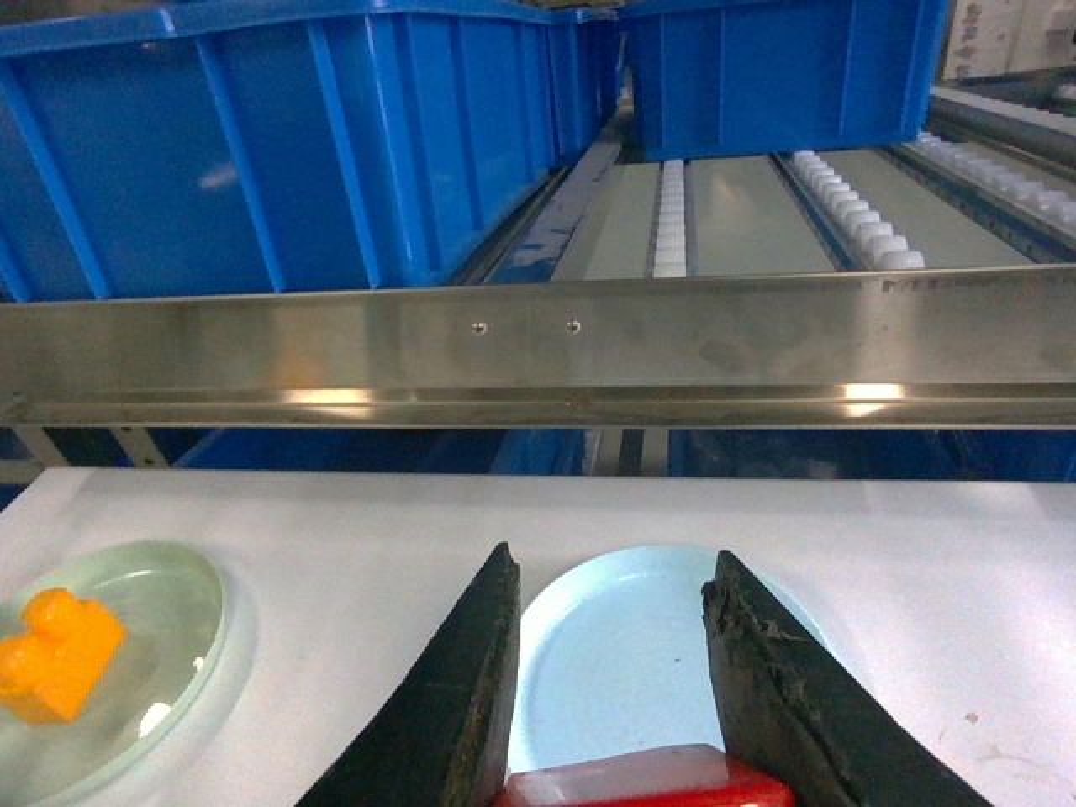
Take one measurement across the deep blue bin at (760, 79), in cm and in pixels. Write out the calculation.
Real span ≈ 32.7 cm
Edges: (634, 79), (930, 79)
Span in the image = 930 − 634 = 296 px
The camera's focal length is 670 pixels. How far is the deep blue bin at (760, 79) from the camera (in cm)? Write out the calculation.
Depth = focal length × real span ÷ span in the image = 670 × 32.7 ÷ 296 = 74.0 cm
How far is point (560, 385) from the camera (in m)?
0.414
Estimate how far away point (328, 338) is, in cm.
42.0
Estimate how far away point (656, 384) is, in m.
0.398
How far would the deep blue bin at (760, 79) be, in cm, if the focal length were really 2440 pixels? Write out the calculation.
Depth = focal length × real span ÷ span in the image = 2440 × 32.7 ÷ 296 = 269.6 cm
